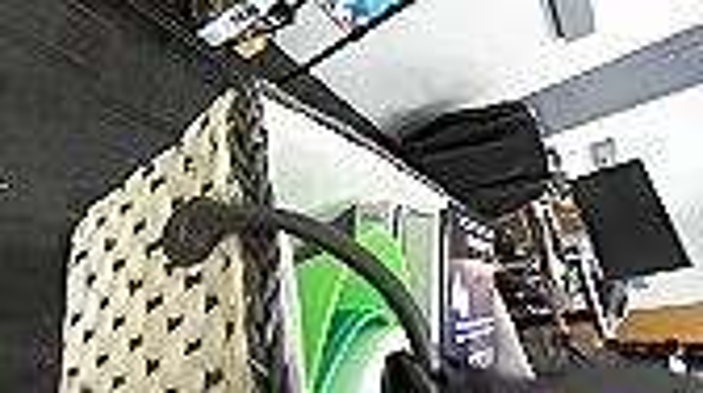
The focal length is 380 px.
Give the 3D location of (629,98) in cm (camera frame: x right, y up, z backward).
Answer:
(157.6, 60.5, -207.4)

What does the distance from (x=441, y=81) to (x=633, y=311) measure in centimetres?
383.3

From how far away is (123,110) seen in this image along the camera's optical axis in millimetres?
1091

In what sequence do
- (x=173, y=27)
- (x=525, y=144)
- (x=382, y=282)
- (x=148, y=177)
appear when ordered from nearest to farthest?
(x=382, y=282)
(x=148, y=177)
(x=173, y=27)
(x=525, y=144)

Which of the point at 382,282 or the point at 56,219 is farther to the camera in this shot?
the point at 56,219

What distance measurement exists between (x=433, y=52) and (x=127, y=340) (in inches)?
71.64

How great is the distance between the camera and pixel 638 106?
2.137m

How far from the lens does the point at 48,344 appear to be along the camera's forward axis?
2.619ft

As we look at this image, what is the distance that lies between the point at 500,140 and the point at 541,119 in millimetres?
752

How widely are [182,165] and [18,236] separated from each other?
877 mm

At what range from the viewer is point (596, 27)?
1.575 meters

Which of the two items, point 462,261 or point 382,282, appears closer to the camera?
point 382,282

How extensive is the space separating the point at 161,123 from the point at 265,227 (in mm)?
1207

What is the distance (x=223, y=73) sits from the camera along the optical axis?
58.48 inches

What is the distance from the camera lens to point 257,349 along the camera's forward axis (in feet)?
0.482

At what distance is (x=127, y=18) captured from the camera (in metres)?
1.191

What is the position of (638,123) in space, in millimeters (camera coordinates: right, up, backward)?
(1798, 516, -2298)

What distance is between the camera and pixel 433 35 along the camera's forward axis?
1666mm

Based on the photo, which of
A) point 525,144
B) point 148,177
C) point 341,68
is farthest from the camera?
point 341,68

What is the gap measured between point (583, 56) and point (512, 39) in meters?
0.396

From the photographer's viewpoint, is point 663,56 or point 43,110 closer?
point 43,110

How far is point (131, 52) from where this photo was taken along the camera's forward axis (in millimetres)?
1168

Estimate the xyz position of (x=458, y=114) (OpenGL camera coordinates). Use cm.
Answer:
(55.5, 45.7, -186.3)
